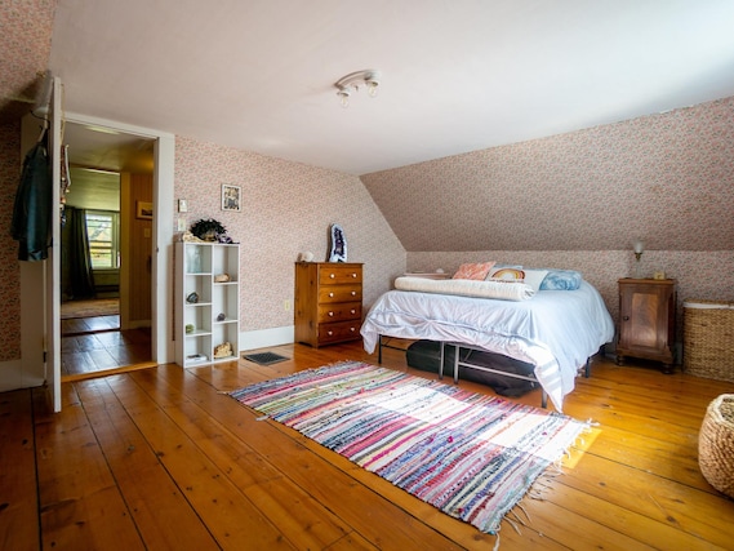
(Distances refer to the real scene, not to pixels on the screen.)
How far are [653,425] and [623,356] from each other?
66.2 inches

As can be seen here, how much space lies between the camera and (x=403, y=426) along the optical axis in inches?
89.2

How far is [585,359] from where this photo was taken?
2.87m

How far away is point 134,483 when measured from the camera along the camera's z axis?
1638mm

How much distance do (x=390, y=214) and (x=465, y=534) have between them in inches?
174

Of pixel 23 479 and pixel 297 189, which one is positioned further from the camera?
pixel 297 189

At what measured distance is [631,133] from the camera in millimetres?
3040

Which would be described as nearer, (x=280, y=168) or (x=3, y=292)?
(x=3, y=292)

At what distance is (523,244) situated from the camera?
4.66 meters

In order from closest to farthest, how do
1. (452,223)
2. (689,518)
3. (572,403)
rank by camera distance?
(689,518) → (572,403) → (452,223)

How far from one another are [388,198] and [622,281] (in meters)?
2.85

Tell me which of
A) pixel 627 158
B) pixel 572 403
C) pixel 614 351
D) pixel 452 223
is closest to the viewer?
pixel 572 403

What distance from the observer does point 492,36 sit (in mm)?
1892

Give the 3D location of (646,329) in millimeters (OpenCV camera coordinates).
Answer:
(2658, 515, 3591)

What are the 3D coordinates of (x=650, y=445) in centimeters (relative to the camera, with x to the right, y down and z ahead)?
(157, 94, 209)

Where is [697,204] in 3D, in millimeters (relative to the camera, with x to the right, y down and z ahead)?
(2845, -613, 3264)

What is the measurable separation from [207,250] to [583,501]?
340 cm

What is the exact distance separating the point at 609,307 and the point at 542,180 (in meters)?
1.61

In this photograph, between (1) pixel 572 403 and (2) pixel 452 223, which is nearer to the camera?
(1) pixel 572 403

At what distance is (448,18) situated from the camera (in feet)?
5.76

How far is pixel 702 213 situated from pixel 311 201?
152 inches

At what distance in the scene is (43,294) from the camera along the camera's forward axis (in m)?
2.86

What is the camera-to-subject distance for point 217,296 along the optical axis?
3806 mm
